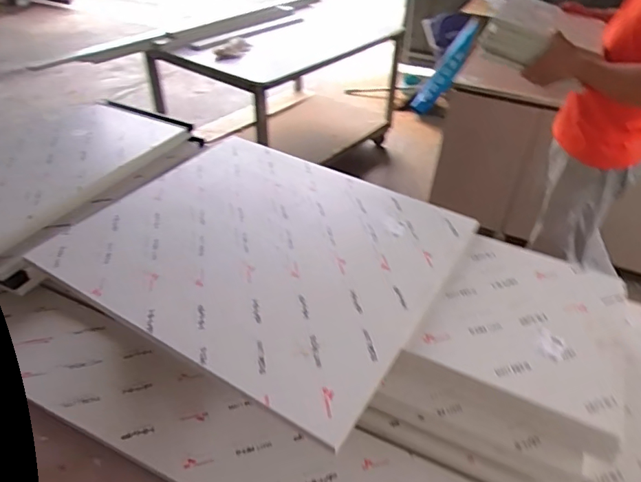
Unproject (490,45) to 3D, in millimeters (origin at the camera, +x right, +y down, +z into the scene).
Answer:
(446, -513, 1258)

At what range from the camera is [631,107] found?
3.751ft

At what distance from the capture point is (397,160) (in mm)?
2473

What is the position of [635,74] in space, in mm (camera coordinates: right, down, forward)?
(709, -375, 1079)

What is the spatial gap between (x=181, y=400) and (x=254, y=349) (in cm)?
19.6

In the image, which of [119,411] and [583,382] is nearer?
[583,382]

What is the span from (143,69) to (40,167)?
154.6cm

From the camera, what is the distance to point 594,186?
4.346ft

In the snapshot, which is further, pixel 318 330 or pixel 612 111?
pixel 612 111

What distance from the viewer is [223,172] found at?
0.961 metres

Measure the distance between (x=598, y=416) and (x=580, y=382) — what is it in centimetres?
5.0

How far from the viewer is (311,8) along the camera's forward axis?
6.631ft

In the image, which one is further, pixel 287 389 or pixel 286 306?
pixel 286 306

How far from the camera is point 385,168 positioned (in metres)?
2.474

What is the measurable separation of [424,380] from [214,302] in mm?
327

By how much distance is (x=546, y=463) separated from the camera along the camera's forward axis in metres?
0.645

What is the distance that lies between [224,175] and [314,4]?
1.424 meters

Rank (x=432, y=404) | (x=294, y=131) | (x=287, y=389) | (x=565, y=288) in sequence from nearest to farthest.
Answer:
1. (x=287, y=389)
2. (x=432, y=404)
3. (x=565, y=288)
4. (x=294, y=131)

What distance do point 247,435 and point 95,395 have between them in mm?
252

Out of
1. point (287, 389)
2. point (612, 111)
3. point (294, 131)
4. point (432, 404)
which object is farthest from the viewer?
point (294, 131)

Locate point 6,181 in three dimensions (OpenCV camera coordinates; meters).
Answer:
(-0.600, -0.114, 0.918)

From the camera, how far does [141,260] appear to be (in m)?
0.765

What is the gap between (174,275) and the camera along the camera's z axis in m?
0.755
